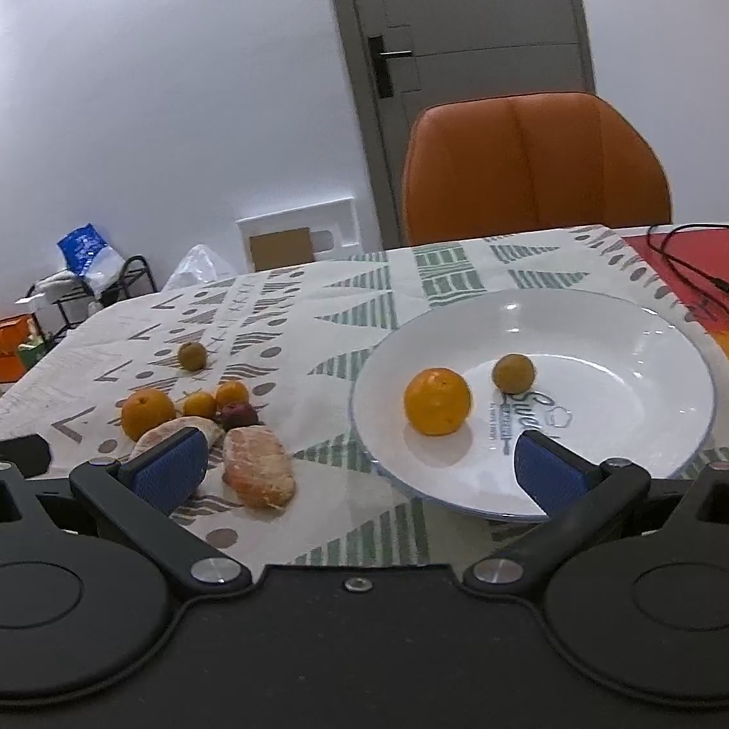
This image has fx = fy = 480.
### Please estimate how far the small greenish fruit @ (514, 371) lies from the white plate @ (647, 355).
~9 cm

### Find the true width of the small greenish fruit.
I'd say 3 cm.

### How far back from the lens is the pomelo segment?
26 cm.

